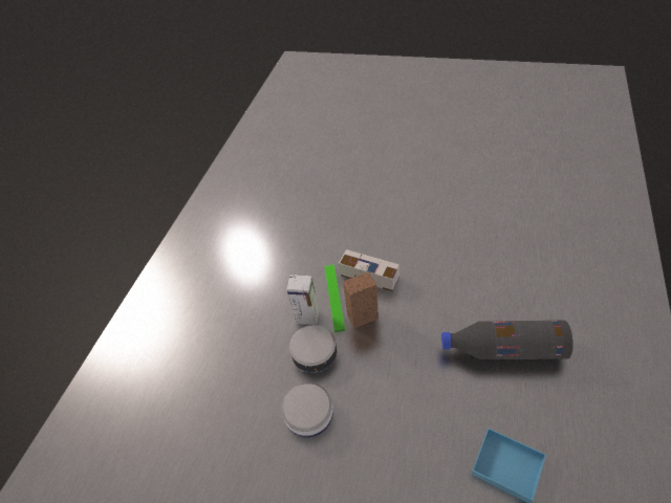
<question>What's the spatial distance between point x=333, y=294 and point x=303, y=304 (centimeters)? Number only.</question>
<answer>10.3</answer>
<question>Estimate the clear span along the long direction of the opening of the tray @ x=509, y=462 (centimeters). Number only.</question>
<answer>8.7</answer>
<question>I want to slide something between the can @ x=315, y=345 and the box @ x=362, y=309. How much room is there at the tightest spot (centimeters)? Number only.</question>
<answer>4.7</answer>
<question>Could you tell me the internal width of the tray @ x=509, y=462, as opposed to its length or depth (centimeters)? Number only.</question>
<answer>7.1</answer>
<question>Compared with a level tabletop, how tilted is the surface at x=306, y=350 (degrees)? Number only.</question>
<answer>0</answer>
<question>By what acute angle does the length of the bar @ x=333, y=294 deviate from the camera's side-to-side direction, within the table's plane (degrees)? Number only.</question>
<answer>83</answer>
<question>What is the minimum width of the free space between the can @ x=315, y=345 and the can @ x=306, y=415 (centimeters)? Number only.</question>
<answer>3.2</answer>
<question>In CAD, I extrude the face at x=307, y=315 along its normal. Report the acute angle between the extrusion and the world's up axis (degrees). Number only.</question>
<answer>90</answer>
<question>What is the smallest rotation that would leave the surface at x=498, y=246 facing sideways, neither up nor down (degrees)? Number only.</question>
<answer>90</answer>
